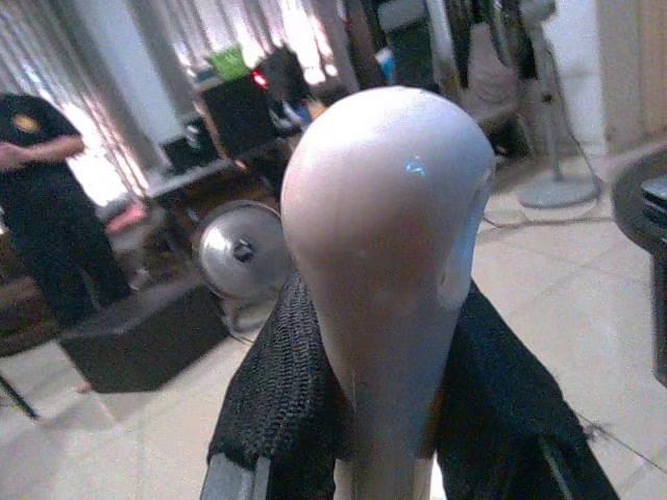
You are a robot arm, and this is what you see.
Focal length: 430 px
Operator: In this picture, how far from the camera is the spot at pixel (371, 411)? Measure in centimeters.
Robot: Around 6 cm.
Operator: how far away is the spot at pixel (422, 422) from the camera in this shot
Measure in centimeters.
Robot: The spot at pixel (422, 422) sits about 7 cm away.
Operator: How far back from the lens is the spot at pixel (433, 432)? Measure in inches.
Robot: Close to 3 in.
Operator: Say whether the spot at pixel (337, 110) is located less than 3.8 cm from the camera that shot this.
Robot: No.
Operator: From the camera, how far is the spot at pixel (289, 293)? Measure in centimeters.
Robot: The camera is 7 cm from the spot at pixel (289, 293).
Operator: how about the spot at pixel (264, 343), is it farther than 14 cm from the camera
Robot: No.
